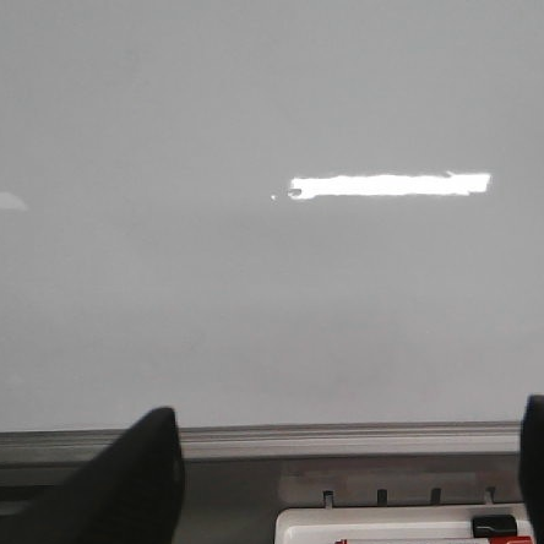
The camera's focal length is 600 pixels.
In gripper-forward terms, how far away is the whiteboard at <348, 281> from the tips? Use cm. 20.8
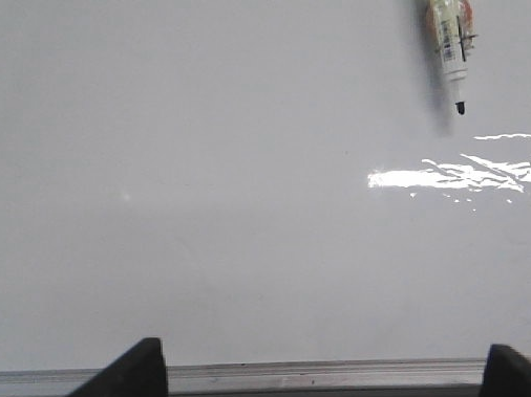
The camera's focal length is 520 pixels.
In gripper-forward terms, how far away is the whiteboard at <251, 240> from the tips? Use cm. 22.7
